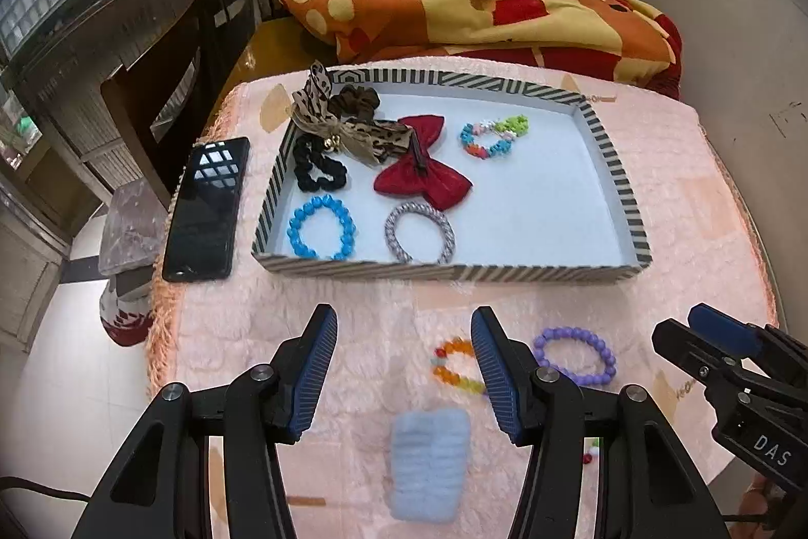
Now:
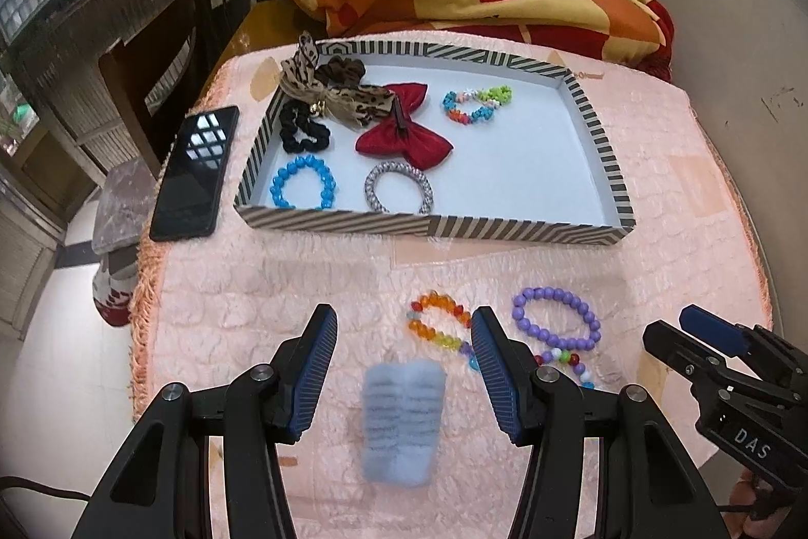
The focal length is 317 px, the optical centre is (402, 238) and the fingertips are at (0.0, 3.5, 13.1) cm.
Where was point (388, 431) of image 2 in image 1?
[416, 476]
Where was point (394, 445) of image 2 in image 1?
[422, 488]
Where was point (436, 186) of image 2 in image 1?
[457, 227]
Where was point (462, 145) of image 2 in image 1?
[481, 181]
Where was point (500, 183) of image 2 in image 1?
[520, 219]
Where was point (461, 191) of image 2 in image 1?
[482, 232]
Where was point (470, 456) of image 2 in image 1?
[492, 491]
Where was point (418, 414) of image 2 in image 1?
[446, 459]
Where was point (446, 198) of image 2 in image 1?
[468, 240]
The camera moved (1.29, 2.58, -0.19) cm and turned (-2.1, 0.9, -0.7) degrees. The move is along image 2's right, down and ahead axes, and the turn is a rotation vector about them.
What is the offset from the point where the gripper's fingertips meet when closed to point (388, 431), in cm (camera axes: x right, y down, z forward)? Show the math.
In image 1: (416, 476)
Lens distortion: too large to triangulate
Depth ≈ 15.6 cm
Right of the camera ≈ -0.8 cm
Down from the camera ≈ 11.0 cm
From the fingertips = (right, down, depth) − fingertips = (-0.8, 11.0, 15.6) − (0.0, 3.5, 13.1) = (-0.8, 7.5, 2.5) cm
If I closed now, would that point be between the fingertips? no
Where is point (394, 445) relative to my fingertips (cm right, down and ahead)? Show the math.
In image 1: (422, 488)
Lens distortion: too large to triangulate
Depth ≈ 15.3 cm
Right of the camera ≈ -0.5 cm
Down from the camera ≈ 11.8 cm
From the fingertips = (right, down, depth) − fingertips = (-0.5, 11.8, 15.3) − (0.0, 3.5, 13.1) = (-0.5, 8.3, 2.2) cm
If I closed now, would that point be between the fingertips? no
